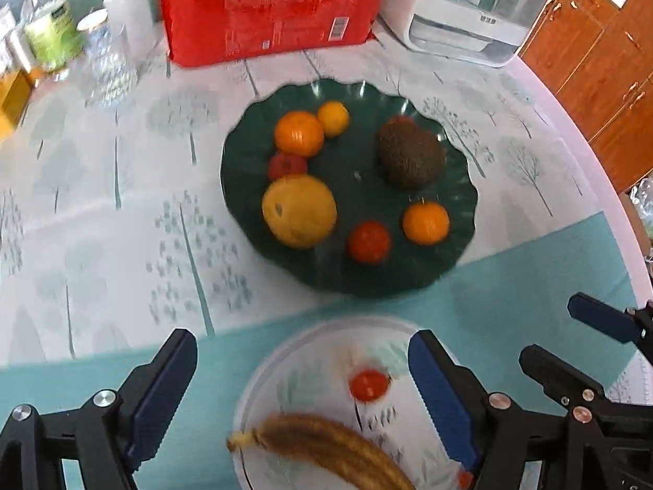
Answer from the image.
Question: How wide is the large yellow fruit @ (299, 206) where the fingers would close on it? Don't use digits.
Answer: fifty-two millimetres

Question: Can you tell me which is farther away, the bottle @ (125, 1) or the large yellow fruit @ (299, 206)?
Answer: the bottle

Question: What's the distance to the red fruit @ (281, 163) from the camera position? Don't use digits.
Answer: two hundred sixty-one millimetres

